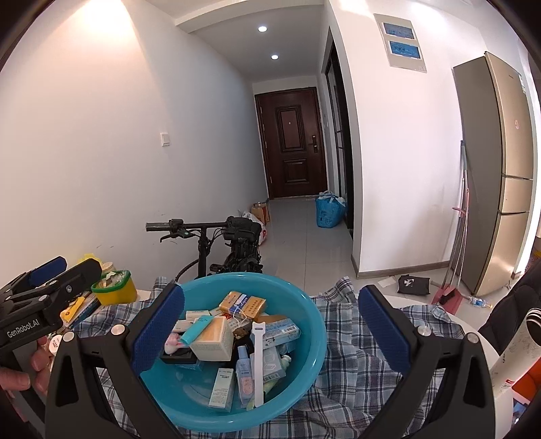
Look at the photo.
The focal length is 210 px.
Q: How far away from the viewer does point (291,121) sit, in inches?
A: ~141.9 inches.
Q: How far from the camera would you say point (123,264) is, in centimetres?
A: ~84.2 centimetres.
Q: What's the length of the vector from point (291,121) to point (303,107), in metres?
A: ~0.352 metres.
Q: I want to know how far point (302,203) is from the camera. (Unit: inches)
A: ~147.4 inches.
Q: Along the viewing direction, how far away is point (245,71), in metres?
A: ~2.754 metres.
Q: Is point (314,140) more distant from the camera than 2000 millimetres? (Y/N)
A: Y.
